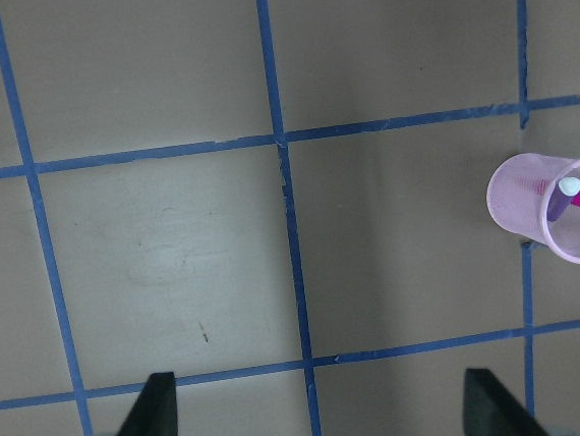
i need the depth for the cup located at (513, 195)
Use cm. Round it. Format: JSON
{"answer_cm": 43}
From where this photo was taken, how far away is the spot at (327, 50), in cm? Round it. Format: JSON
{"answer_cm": 44}
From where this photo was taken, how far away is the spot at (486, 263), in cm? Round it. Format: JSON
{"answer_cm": 50}
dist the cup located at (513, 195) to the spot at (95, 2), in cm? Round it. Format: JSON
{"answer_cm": 42}
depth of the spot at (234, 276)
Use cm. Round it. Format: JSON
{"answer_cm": 48}
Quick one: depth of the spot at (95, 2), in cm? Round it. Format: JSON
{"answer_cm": 42}
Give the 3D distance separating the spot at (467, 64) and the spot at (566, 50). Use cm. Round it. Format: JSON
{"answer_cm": 10}
